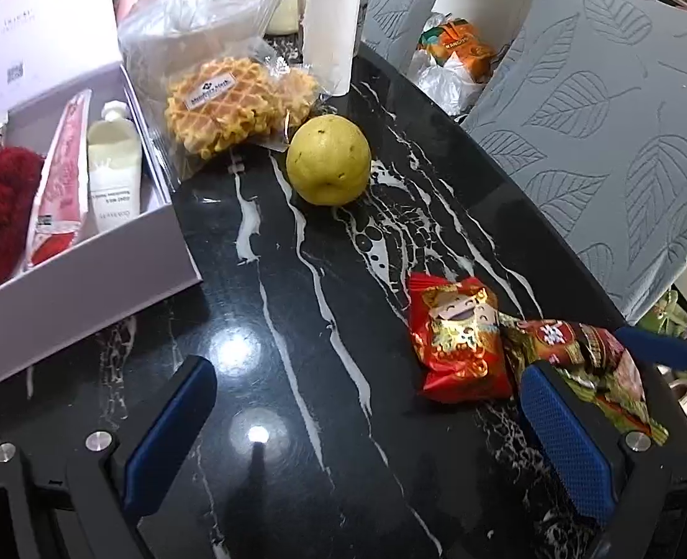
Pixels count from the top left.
<question>So how far away from us is the open white box at [55, 301] in this picture?</question>
<answer>About 5.9 inches from the camera.</answer>
<question>I want to know how far the white roll at [331, 22] is from the camera.</question>
<answer>Approximately 11.0 inches.</answer>
<question>Tell me how far into the scene the yellow-green pear at [327, 158] sits, measured from the camera.</question>
<answer>8.1 inches from the camera.</answer>
